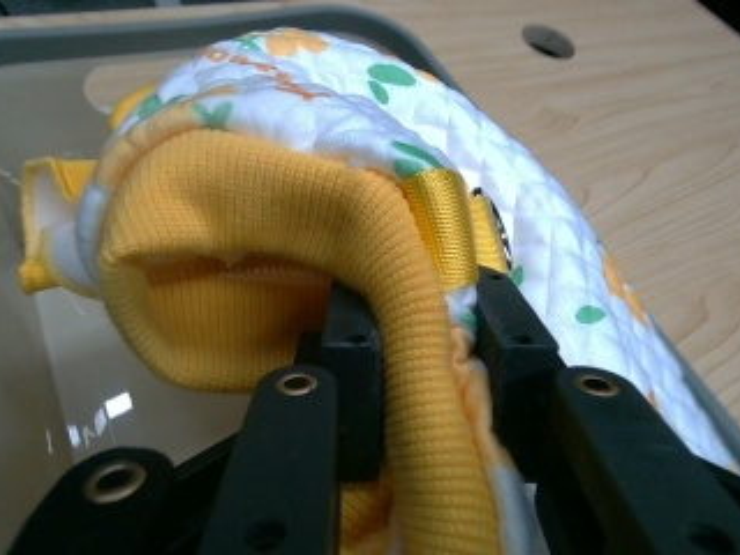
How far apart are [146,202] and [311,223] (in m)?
0.028

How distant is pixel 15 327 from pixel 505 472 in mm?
188

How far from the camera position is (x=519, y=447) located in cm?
7.9

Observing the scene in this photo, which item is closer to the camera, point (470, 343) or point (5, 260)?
point (470, 343)

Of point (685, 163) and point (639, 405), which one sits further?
point (685, 163)

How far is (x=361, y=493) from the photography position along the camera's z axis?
80 millimetres

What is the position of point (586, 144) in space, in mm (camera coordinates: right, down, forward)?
(156, -96, 362)

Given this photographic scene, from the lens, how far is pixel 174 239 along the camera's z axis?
87 mm

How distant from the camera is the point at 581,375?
0.073 m

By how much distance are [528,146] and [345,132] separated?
0.944 feet

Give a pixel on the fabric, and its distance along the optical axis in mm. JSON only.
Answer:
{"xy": [422, 336], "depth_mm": 80}

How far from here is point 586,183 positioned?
1.107ft

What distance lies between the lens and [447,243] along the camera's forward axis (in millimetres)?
90

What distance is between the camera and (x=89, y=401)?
0.193 metres

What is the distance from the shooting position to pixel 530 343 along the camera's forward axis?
3.04 inches

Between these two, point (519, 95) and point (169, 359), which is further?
point (519, 95)

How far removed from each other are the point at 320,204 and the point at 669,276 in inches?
11.51

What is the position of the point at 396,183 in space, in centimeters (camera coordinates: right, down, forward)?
(0.5, -1.6, 8.8)
